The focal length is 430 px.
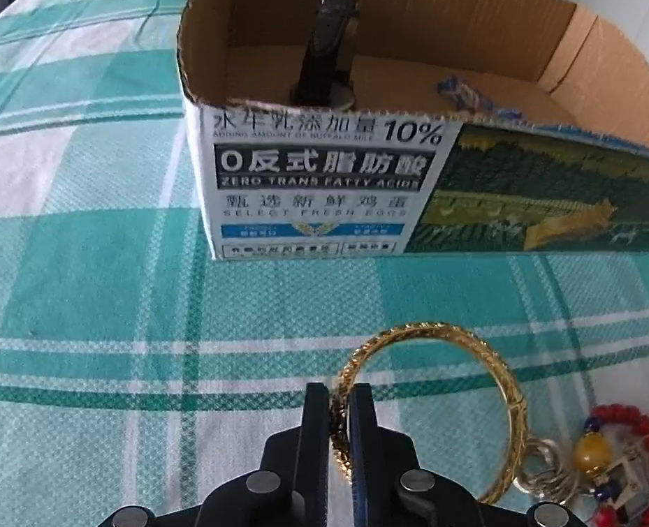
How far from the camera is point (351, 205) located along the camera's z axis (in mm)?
166

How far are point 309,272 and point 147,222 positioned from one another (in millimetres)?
81

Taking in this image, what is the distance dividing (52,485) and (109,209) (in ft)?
0.428

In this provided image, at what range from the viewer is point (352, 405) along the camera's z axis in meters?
0.108

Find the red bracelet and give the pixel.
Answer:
[635,473]

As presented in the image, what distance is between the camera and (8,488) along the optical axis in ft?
0.367

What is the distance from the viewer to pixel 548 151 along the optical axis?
148 millimetres

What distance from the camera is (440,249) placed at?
0.199m

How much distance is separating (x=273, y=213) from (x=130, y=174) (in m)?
0.099

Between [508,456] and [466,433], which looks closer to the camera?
[508,456]

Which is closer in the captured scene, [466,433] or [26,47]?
[466,433]

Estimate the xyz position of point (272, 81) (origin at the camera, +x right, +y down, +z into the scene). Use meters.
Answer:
(-0.035, -0.121, 0.267)

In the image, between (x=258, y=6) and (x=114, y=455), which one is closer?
(x=114, y=455)

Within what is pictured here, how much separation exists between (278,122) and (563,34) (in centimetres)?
31.6

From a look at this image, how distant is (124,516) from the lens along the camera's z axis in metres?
0.065

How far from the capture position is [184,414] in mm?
144

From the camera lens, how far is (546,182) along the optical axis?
16.4 centimetres

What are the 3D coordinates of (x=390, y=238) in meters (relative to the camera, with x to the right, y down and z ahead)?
(0.028, -0.011, 0.187)

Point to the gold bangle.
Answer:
[436,403]
